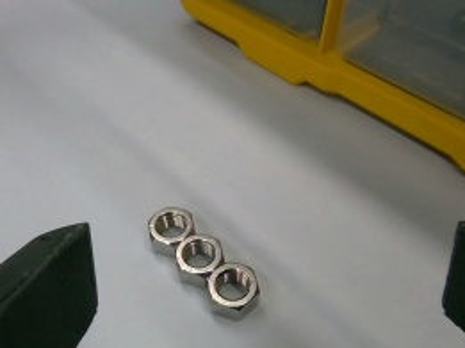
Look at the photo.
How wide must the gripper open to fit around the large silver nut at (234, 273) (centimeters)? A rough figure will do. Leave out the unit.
2
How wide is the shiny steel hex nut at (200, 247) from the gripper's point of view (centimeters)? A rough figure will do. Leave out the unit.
2
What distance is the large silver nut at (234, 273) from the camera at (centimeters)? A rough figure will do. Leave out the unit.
17
